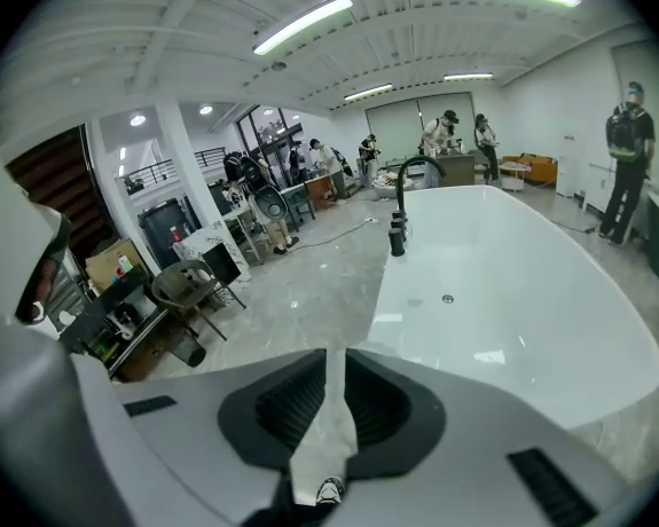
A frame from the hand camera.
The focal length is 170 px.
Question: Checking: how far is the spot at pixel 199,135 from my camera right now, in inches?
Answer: about 219 in

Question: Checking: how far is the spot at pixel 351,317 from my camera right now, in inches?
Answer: about 43 in

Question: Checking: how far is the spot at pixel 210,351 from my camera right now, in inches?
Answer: about 46 in

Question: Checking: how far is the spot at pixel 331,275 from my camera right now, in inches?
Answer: about 63 in

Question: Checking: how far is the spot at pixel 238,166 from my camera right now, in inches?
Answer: about 67 in

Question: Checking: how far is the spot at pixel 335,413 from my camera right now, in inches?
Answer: about 25 in

